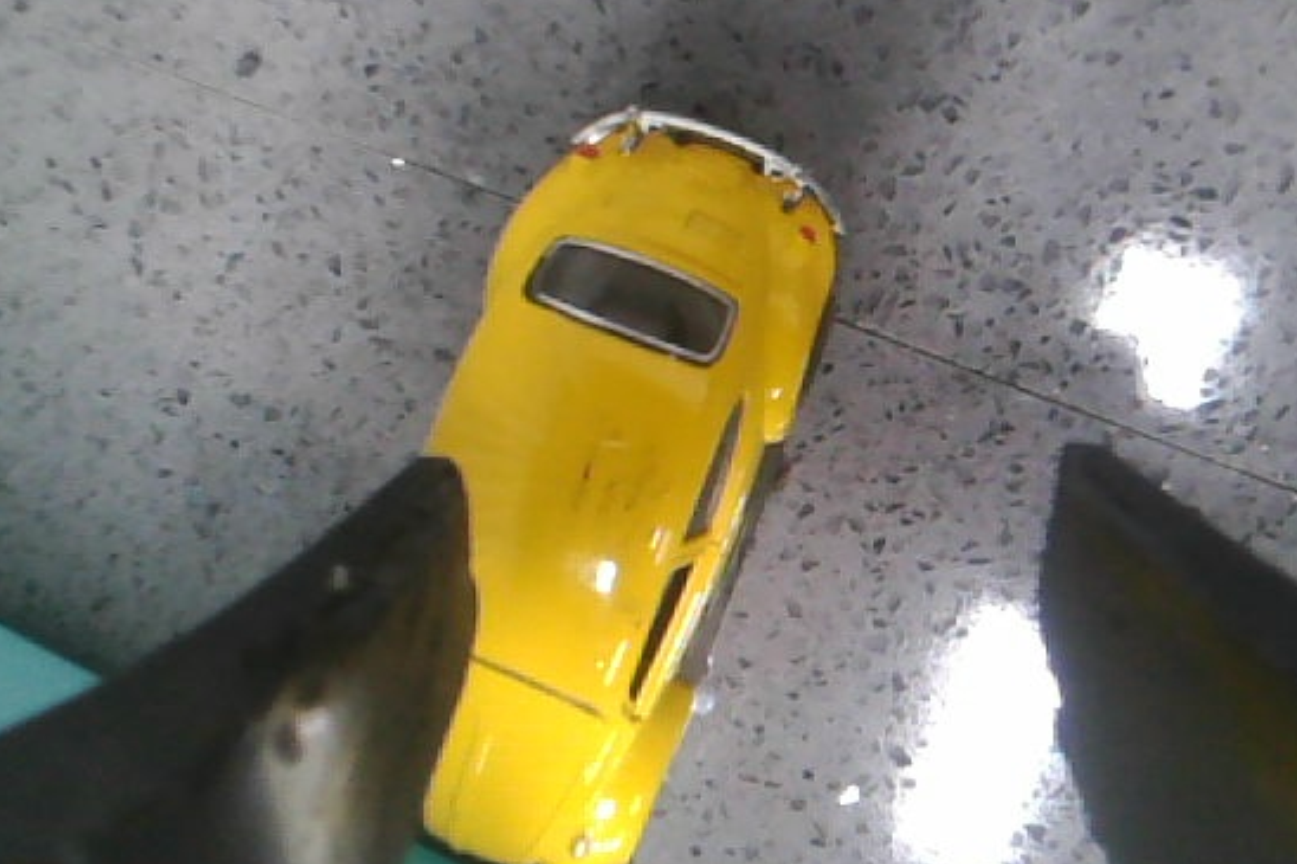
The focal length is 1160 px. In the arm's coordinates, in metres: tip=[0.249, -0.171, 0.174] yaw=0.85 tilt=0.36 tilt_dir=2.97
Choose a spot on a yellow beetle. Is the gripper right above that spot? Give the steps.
Yellow beetle: at (637, 360)
Going straight down, the gripper lands at: (805, 470)
Offset right in the picture: about -0.017 m
Offset up in the picture: about 0.020 m
Picture right, in the arm's axes = (cos(yaw), sin(yaw)) = (cos(0.85), sin(0.85)) = (0.660, 0.751)
Picture up, in the arm's axes = (-sin(yaw), cos(yaw)) = (-0.751, 0.660)
Move = offset right * picture right + offset up * picture up = -0.017 * (0.660, 0.751) + 0.020 * (-0.751, 0.660) = (-0.026, 0.000) m
New position = tip + move = (0.249, -0.171) + (-0.026, 0.000) = (0.223, -0.171) m
Length of the move = sqrt((-0.026)^2 + 0.000^2) = 0.026 m
Lined up (within 0.02 m)? 0.026 >= 0.02, so no
